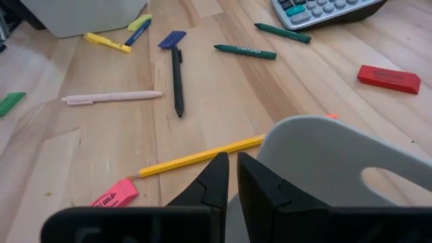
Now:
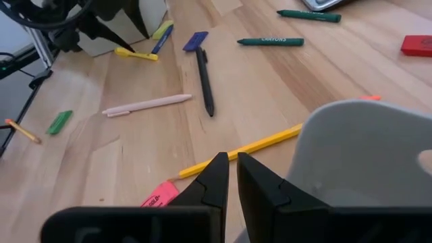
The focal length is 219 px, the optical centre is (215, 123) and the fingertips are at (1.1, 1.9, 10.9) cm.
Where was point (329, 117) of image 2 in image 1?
[292, 129]
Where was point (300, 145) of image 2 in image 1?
[262, 153]
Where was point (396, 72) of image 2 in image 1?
[352, 96]
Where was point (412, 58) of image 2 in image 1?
[365, 85]
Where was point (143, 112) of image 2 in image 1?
[108, 104]
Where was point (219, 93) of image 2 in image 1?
[190, 94]
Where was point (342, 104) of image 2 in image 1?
[304, 118]
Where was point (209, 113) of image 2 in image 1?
[178, 114]
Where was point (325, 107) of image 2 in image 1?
[289, 120]
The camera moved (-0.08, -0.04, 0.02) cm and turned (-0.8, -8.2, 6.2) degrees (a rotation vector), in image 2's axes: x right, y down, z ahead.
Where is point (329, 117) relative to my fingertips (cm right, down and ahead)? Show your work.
In image 1: (292, 129)
Lens distortion: small
With the camera's turn undone = (292, 129) rotated by (0.8, 8.2, -6.2) degrees = (329, 116)
Disparity in y = 116 - 117 = -1 px, too small to triangulate
Depth by eye ≈ 9.6 cm
Right of the camera = (x - centre x) * depth / focal length = (329 - 215) * 9.6 / 219 = 5.0 cm
Down from the camera = (y - centre y) * depth / focal length = (117 - 123) * 9.6 / 219 = -0.3 cm
From the fingertips = (right, down, depth) - fingertips = (5.0, -0.3, 9.6) - (1.1, 1.9, 10.9) = (3.9, -2.2, -1.3) cm
Between the fingers? no
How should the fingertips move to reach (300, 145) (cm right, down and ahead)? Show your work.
In image 1: (262, 153)
Lens distortion: small
With the camera's turn undone = (262, 153) rotated by (0.8, 8.2, -6.2) degrees = (299, 144)
Disparity in x = 299 - 300 = -1 px, too small to triangulate
Depth by eye ≈ 10.2 cm
Right of the camera = (x - centre x) * depth / focal length = (300 - 215) * 10.2 / 219 = 4.0 cm
Down from the camera = (y - centre y) * depth / focal length = (145 - 123) * 10.2 / 219 = 1.0 cm
From the fingertips = (right, down, depth) - fingertips = (4.0, 1.0, 10.2) - (1.1, 1.9, 10.9) = (2.9, -0.9, -0.7) cm
Between the fingers? maybe
